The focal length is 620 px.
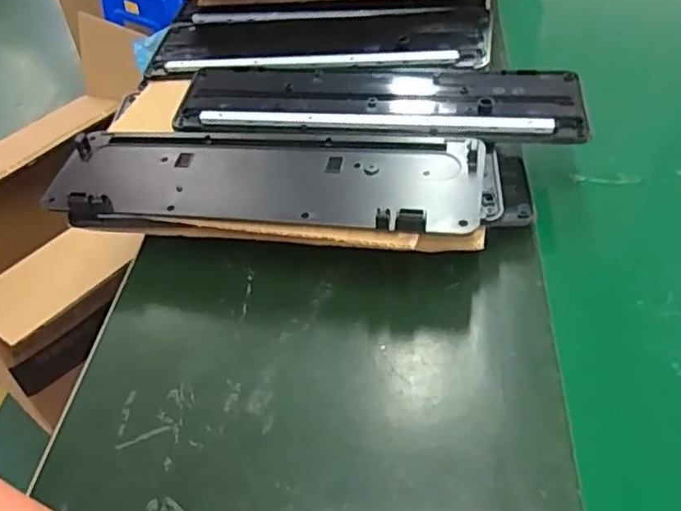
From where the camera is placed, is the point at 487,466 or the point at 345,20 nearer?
the point at 487,466

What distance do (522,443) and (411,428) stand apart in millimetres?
67

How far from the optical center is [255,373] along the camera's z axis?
438 millimetres

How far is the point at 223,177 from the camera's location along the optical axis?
525mm

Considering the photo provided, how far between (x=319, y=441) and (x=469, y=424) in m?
0.096

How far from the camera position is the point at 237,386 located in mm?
430

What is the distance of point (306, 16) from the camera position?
2.367 feet

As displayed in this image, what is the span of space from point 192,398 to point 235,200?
17.0 cm

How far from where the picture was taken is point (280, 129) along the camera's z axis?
0.551 m

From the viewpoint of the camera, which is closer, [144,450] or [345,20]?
[144,450]

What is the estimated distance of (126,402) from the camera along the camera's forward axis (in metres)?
0.418

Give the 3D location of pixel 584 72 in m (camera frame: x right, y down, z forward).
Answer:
(0.838, -0.633, 2.320)

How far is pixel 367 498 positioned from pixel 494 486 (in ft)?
0.244

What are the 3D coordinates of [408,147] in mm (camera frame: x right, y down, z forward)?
(53, -87, 520)

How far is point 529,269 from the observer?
0.503 metres

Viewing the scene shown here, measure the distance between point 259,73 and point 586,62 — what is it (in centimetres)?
194.8

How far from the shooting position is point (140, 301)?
0.493 m

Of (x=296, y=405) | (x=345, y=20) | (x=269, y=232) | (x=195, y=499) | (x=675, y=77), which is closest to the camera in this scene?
(x=195, y=499)

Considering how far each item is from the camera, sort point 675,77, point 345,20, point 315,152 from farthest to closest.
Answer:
1. point 675,77
2. point 345,20
3. point 315,152

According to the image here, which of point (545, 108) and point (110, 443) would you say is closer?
point (110, 443)

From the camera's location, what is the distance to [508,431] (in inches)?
15.78

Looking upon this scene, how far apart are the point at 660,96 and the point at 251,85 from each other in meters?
1.925

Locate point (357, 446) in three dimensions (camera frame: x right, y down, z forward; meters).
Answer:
(0.010, 0.122, 0.395)
